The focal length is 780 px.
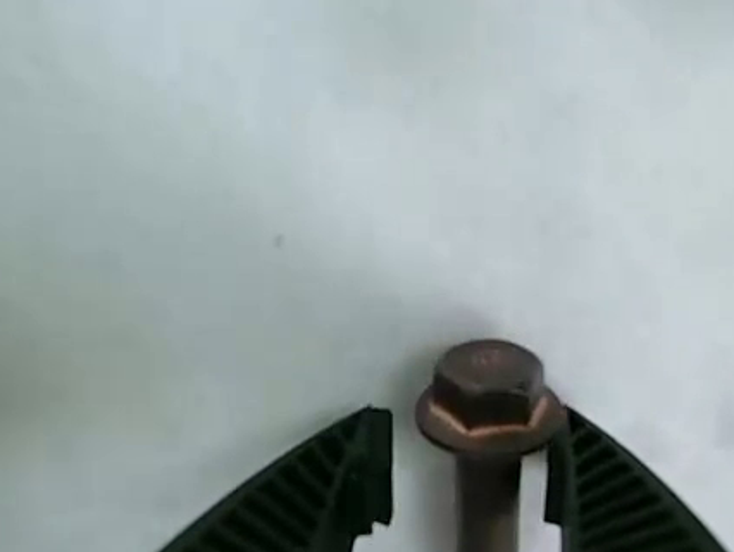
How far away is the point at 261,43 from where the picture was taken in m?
0.108

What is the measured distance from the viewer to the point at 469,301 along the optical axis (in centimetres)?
11.6

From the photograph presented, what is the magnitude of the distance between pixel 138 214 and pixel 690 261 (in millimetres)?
81

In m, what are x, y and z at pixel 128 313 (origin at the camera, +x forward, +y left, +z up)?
(0.122, 0.036, -0.006)

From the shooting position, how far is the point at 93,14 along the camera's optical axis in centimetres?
10.9

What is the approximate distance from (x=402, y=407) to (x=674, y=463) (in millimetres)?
45

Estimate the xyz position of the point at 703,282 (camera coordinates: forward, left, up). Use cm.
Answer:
(11.1, -5.0, -0.1)

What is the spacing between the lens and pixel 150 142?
4.48 inches

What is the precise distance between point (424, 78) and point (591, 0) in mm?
24

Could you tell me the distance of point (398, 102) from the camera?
108 millimetres

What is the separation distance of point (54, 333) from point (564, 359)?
7.9 cm

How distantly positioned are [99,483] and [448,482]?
0.191ft

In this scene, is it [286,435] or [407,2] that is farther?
[286,435]

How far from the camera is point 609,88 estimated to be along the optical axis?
0.345 feet

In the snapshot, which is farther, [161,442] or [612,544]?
[161,442]

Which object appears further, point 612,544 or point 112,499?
point 112,499

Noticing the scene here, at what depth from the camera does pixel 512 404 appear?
10.3cm

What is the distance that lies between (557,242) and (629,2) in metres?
0.033

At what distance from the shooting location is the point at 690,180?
4.23 inches

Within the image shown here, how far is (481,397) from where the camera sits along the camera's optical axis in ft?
0.338

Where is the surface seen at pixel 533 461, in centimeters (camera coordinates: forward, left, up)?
(12.2, -2.7, -3.0)
